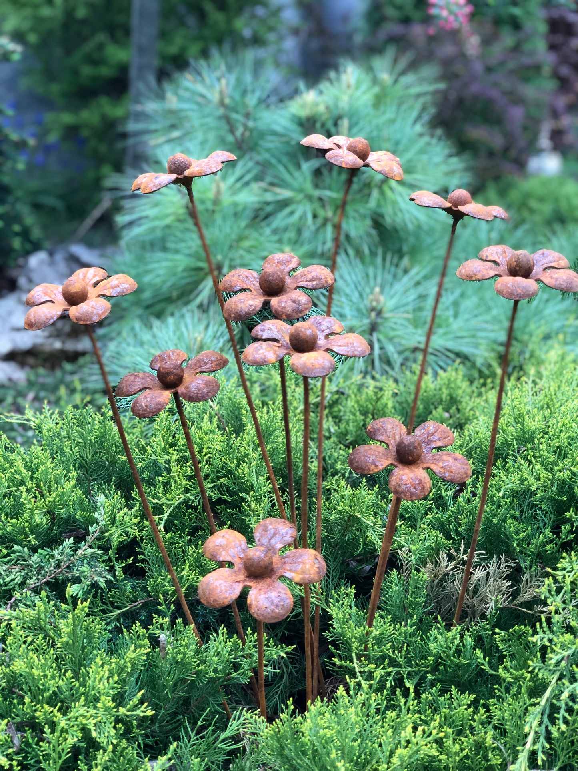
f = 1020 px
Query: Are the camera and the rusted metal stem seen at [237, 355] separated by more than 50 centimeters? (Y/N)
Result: Y
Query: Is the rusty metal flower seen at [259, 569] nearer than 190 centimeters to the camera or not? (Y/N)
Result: Y
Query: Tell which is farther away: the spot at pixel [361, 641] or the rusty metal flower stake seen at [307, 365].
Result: The spot at pixel [361, 641]
